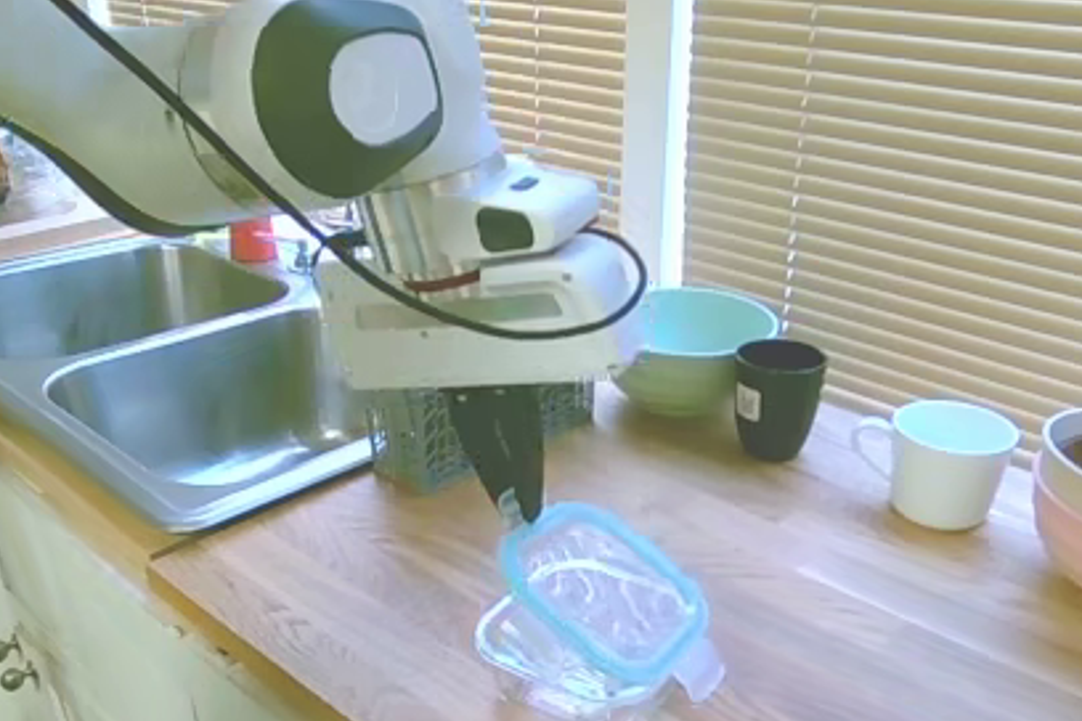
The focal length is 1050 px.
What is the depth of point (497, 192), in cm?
54.7
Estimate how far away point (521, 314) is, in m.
0.579
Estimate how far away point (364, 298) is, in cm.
62.2
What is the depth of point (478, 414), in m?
0.638
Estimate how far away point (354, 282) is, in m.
0.619
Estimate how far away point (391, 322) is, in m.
0.624
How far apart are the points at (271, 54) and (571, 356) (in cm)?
21.7
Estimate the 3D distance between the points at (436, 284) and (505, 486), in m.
0.141
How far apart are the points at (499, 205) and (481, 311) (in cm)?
7.3
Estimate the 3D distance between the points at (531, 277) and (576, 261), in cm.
3.0
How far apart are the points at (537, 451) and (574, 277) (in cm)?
14.1
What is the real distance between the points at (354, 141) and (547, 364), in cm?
17.4
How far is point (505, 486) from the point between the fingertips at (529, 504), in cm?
2.3
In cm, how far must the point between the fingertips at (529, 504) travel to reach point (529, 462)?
3.8
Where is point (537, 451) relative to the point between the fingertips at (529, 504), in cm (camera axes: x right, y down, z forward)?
0.6, -3.3, -1.9
